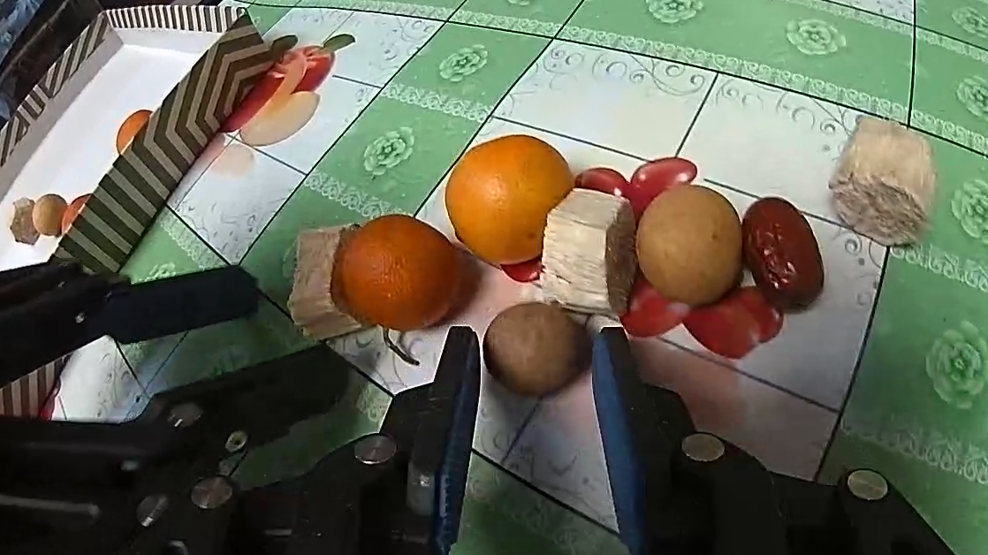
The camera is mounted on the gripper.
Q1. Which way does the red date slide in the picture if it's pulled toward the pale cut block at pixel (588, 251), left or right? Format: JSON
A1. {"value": "left"}

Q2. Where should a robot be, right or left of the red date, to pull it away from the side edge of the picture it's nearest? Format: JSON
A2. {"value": "left"}

